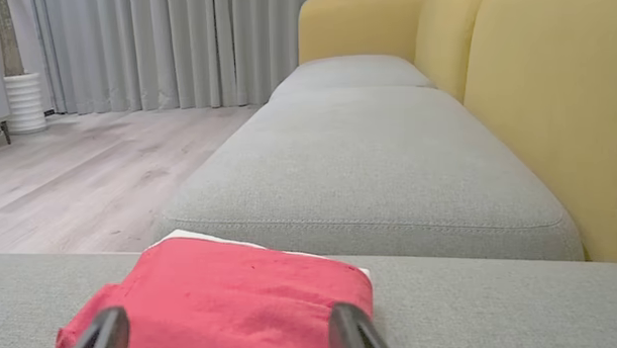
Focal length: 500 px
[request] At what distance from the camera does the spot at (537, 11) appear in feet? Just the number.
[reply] 3.3
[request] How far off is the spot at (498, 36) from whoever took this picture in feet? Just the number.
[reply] 4.2
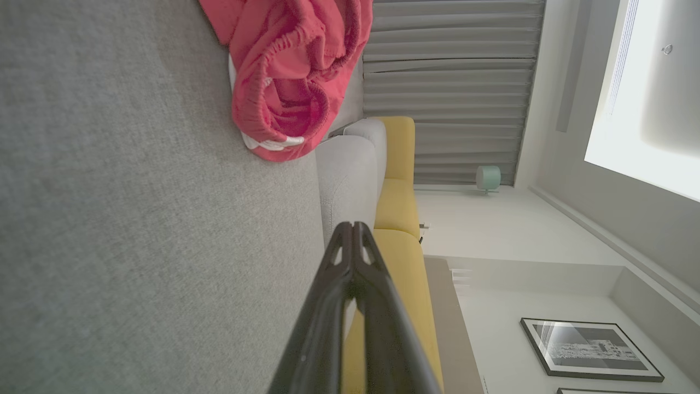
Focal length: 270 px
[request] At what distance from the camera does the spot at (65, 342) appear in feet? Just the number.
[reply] 0.3
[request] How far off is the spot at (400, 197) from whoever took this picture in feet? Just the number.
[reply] 7.7
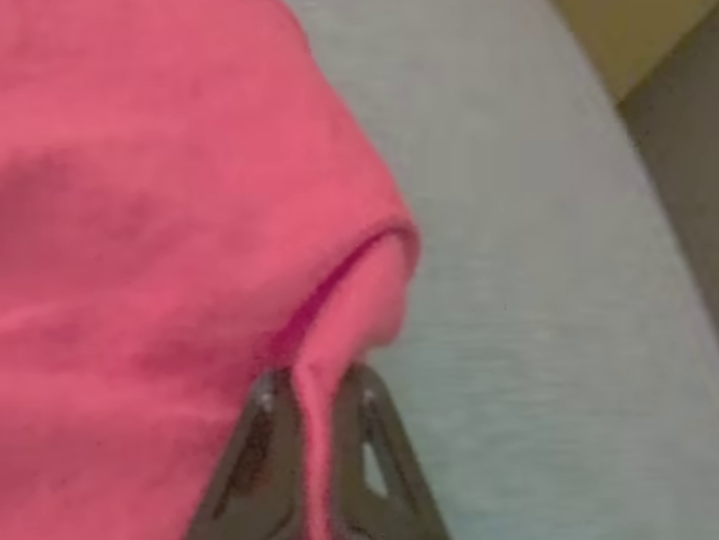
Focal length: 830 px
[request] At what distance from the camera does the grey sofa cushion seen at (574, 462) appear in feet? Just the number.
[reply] 0.6
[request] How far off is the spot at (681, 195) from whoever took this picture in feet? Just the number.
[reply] 1.8
